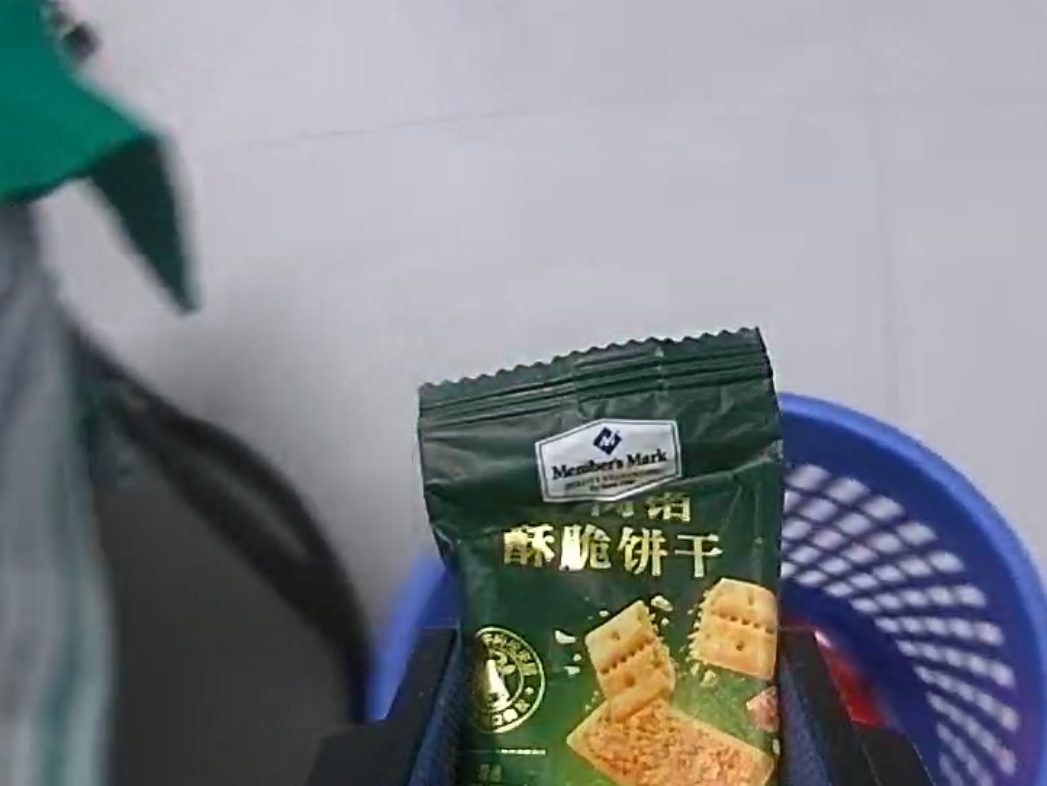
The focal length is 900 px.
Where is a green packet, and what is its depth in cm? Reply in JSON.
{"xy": [601, 490], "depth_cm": 12.3}
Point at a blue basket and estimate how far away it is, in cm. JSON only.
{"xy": [907, 569], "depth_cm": 38.6}
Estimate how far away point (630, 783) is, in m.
0.106
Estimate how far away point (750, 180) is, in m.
0.740
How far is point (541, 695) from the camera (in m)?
0.112
